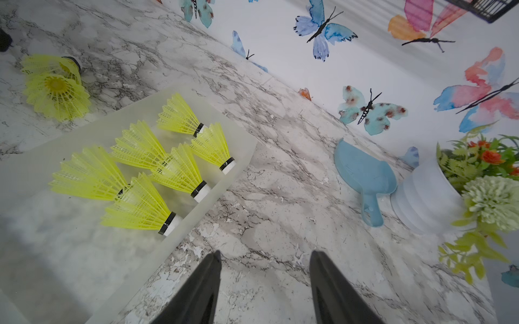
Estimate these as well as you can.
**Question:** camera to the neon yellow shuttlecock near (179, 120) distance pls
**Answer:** About 0.280 m.

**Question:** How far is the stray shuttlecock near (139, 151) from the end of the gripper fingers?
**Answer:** About 0.207 m.

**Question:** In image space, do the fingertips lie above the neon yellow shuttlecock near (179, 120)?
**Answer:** No.

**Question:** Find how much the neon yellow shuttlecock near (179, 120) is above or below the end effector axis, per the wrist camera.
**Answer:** Up by 0.015 m.

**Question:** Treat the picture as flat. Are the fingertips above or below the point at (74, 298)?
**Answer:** Above.

